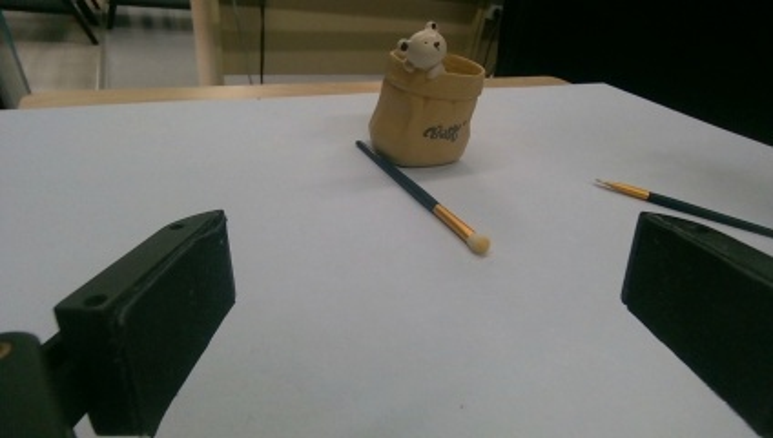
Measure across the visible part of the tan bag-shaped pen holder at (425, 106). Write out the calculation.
Physical size ≈ 7.2 cm
Opposite edges: (380, 97), (468, 121)
Apparent size = √((468 − 380)² + (121 − 97)²) = 91 px
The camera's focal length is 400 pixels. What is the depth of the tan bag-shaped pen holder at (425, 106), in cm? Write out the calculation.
Depth = focal length × physical size ÷ apparent size = 400 × 7.2 ÷ 91 = 31.6 cm
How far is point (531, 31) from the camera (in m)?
1.516
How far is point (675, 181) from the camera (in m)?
0.385
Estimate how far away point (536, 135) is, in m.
0.426
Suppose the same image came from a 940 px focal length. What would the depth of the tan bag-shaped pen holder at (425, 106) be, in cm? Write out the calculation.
Depth = focal length × physical size ÷ apparent size = 940 × 7.2 ÷ 91 = 74.4 cm
